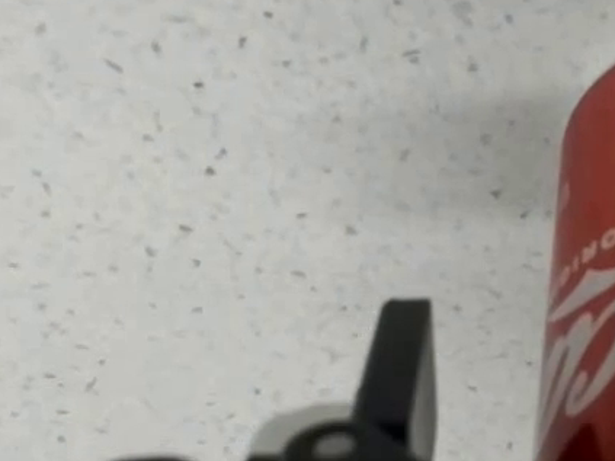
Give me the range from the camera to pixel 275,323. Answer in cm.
~27.1 cm
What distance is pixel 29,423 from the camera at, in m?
~0.324 m
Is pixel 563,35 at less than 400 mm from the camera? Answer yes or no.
Yes
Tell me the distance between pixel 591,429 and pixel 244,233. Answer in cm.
~12.7 cm
